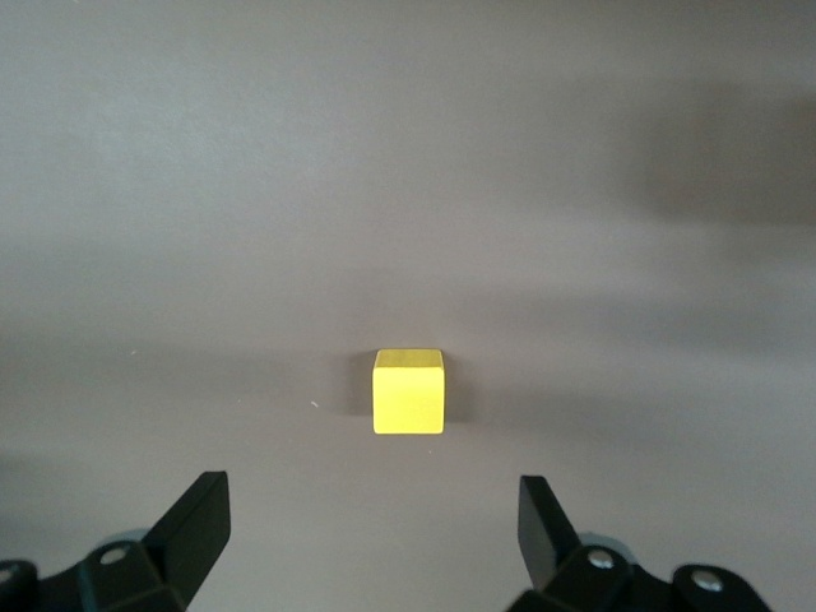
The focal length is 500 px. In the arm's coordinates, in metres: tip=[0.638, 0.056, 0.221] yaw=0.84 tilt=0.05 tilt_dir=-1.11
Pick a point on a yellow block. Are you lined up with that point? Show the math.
Yellow block: at (409, 375)
Going straight down, the gripper lands at: (399, 337)
Error right in the picture ≈ 0.009 m
Error up in the picture ≈ -0.016 m
Picture right, in the arm's axes = (cos(yaw), sin(yaw)) = (cos(0.84), sin(0.84)) = (0.667, 0.745)
Picture up, in the arm's axes = (-sin(yaw), cos(yaw)) = (-0.745, 0.667)
Move = error right × picture right + error up × picture up = 0.009 × (0.667, 0.745) + (-0.016) × (-0.745, 0.667) = (0.018, -0.004) m
Goal = tip + move = (0.638, 0.056) + (0.018, -0.004) = (0.656, 0.052) m
Distance to move = √(0.018² + (-0.004)²) = 0.018 m
Lined up (within 0.02 m)? 0.018 < 0.02, so yes
